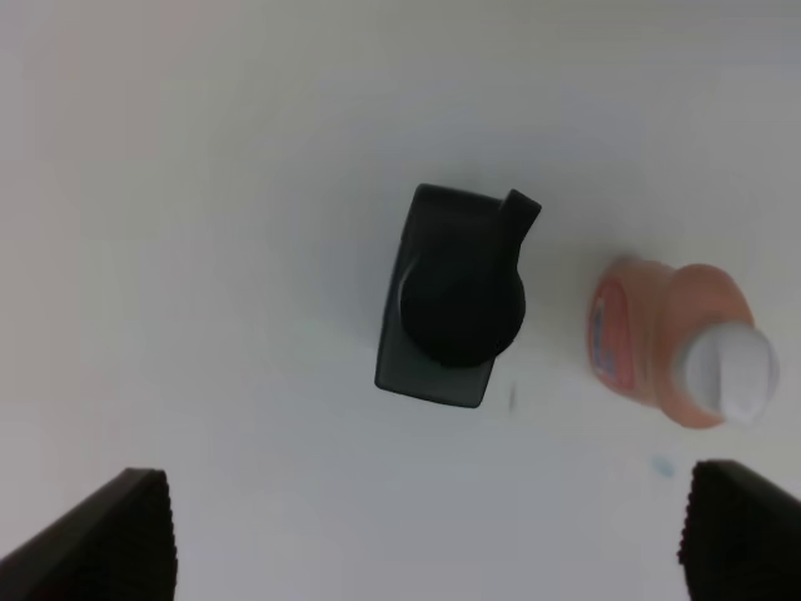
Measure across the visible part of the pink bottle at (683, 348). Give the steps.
True size ~ 5.5 cm
Opposite edges: (677, 422), (690, 265)
Size in the image = sqrt((690 - 677)**2 + (422 - 265)**2) = 158 px
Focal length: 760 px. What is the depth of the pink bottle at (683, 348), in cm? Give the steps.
Distance from the camera = focal length * true size / size in the image = 760 * 5.5 / 158 = 26.5 cm
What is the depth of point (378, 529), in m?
0.35
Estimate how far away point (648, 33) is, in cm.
33.3
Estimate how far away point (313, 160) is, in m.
0.34
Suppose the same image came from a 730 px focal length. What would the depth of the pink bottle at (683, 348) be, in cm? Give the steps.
Distance from the camera = focal length * true size / size in the image = 730 * 5.5 / 158 = 25.4 cm
